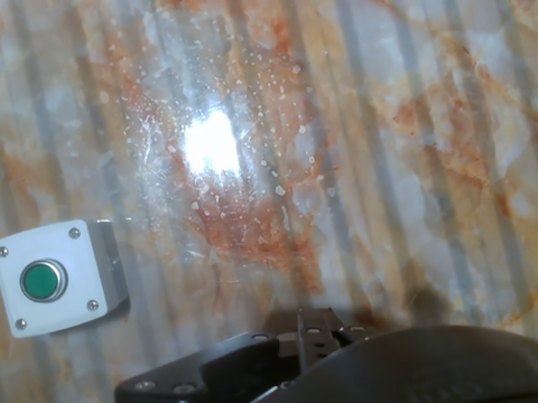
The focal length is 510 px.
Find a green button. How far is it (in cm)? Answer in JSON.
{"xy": [39, 281], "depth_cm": 35.1}
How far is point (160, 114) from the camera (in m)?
0.437
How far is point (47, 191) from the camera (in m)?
0.436
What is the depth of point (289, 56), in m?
0.437
